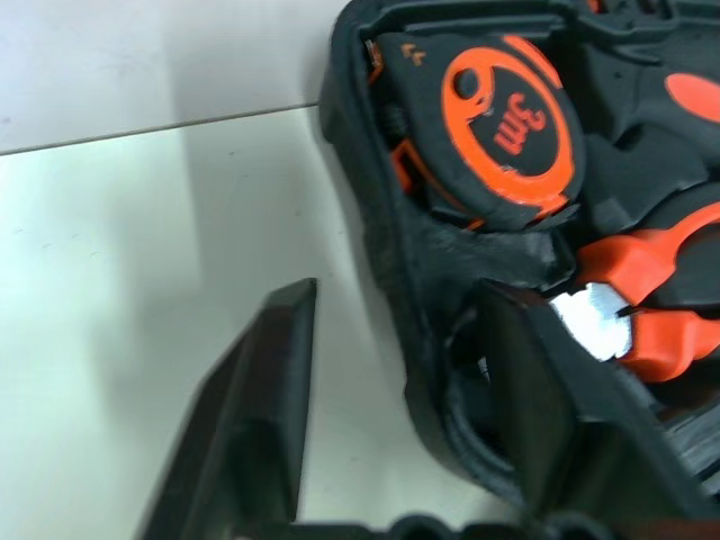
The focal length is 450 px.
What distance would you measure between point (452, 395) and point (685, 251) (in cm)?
8.5

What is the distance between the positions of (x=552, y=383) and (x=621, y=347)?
0.202ft

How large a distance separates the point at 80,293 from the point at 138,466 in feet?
0.14

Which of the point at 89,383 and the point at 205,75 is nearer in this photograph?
the point at 89,383

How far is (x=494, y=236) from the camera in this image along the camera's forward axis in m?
0.12

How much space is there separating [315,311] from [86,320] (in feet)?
0.18

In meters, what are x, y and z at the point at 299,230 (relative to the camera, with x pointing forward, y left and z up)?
(0.121, 0.016, 0.011)

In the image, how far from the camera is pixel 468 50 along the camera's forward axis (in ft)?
0.40

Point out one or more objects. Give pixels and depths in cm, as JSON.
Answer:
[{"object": "tape measure", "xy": [506, 124], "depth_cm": 11.7}]

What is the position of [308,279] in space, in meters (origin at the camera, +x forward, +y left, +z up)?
(0.112, 0.012, -0.002)

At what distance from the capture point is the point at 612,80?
0.462 ft

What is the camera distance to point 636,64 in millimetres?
146

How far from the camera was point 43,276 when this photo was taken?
0.340ft

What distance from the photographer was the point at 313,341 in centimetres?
10.6

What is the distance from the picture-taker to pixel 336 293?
118 millimetres

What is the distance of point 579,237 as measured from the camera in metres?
0.13
